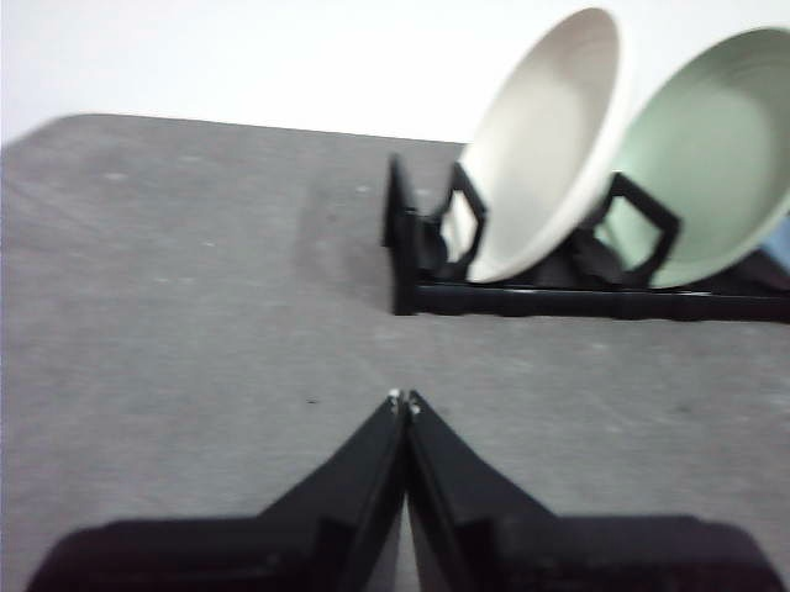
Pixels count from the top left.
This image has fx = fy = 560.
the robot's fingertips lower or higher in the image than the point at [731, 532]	higher
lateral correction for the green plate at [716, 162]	right by 237 mm
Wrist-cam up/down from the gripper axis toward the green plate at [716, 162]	up
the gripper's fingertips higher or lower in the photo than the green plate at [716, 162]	lower
